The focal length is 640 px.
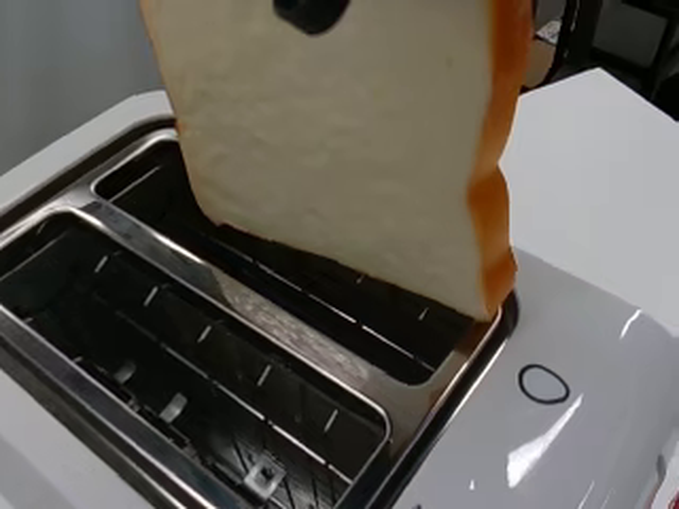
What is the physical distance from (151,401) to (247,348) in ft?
0.259

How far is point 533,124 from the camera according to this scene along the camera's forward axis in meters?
0.611

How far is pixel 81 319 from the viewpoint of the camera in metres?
0.240

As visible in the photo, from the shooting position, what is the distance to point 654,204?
53.7cm

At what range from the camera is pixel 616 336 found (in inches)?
7.07

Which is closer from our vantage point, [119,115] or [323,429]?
[323,429]

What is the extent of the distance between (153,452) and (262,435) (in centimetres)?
6.4

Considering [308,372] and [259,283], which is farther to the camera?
[259,283]

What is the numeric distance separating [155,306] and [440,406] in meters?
0.100

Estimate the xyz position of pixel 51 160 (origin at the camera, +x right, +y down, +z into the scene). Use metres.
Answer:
(-0.102, -0.033, 0.228)

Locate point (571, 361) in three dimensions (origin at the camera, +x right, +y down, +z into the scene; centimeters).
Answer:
(6.1, 2.9, 17.4)

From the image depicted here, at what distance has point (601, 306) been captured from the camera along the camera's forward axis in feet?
0.610

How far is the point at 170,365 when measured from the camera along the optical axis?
228 millimetres

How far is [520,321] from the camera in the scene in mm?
182

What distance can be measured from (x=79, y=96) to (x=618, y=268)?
1.751 ft

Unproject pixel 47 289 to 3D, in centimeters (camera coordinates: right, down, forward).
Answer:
(-10.2, 1.2, 22.6)

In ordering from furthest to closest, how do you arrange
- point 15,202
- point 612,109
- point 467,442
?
point 612,109, point 15,202, point 467,442

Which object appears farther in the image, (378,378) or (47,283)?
(47,283)

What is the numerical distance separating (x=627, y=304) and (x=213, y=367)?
128 mm

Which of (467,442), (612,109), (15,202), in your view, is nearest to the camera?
(467,442)

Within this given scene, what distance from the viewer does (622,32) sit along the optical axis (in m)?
1.719

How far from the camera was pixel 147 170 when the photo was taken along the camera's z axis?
23.7cm

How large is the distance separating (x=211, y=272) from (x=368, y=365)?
5.8 cm
